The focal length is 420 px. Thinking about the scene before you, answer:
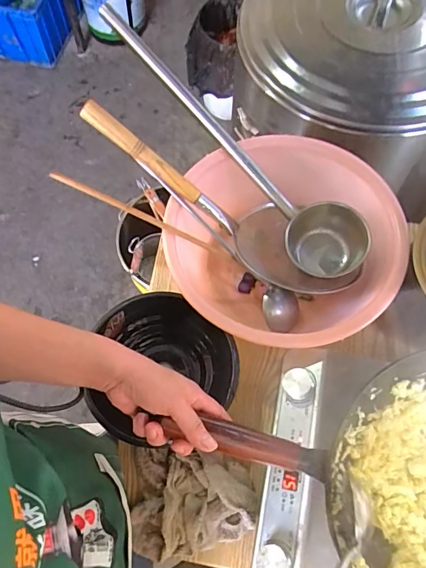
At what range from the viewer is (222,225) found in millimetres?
699

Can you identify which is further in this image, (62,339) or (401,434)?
(401,434)

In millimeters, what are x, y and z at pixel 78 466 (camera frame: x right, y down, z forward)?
(-142, 193, 418)

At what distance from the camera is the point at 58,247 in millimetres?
1659

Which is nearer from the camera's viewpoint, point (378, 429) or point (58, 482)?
point (58, 482)

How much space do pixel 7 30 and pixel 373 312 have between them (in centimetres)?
206.8

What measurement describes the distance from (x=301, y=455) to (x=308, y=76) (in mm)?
714

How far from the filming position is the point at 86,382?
1.305 feet

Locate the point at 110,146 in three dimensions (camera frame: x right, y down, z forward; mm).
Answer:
(-444, -575, 1836)

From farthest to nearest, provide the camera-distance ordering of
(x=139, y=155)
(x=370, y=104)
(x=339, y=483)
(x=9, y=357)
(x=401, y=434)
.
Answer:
1. (x=370, y=104)
2. (x=139, y=155)
3. (x=401, y=434)
4. (x=339, y=483)
5. (x=9, y=357)

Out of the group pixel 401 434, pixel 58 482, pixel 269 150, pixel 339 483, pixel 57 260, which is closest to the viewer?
pixel 58 482

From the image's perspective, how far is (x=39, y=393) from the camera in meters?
0.628

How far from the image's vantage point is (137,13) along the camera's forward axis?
7.171ft

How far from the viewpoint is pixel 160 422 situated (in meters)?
0.411

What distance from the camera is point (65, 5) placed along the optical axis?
1986mm

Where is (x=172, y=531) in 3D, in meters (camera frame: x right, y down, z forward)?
(-0.056, 0.339, 0.541)

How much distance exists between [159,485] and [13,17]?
82.33 inches

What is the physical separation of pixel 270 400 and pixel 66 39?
87.67 inches

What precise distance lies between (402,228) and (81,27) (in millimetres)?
2079

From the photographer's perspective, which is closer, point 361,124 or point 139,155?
point 139,155

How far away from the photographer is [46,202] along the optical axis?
176.1 cm

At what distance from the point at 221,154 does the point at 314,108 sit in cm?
27.9

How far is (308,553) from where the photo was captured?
0.497 metres
